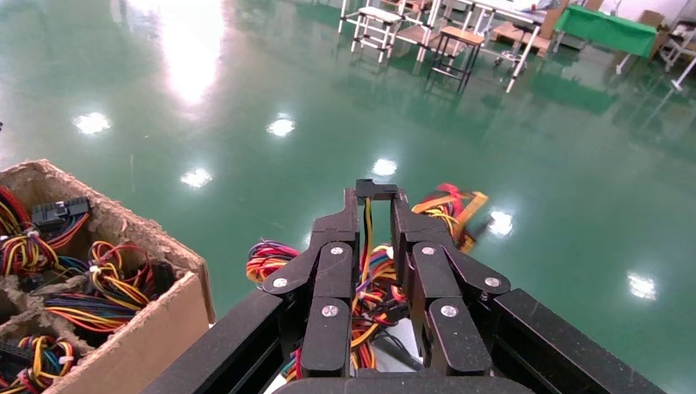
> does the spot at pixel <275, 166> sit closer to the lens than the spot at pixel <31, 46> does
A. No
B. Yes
B
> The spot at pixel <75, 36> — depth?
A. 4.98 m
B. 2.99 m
B
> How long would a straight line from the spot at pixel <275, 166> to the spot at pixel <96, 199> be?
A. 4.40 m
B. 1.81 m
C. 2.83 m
B
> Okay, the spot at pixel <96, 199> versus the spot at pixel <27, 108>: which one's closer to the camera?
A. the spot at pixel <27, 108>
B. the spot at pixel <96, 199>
B
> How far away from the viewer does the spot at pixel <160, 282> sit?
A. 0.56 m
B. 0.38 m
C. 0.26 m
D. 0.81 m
B
